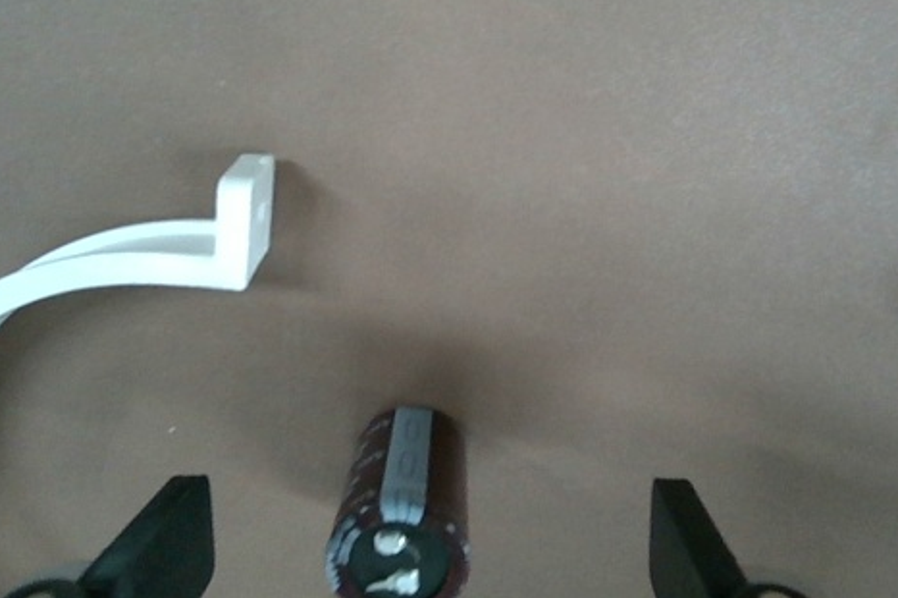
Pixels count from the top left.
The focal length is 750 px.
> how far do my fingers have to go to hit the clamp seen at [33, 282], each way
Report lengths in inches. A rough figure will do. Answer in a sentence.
Measured from the fingertips in the gripper frame, the clamp seen at [33, 282] lies 3in left, 2in up and 0in back.
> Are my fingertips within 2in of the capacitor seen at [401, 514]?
Yes
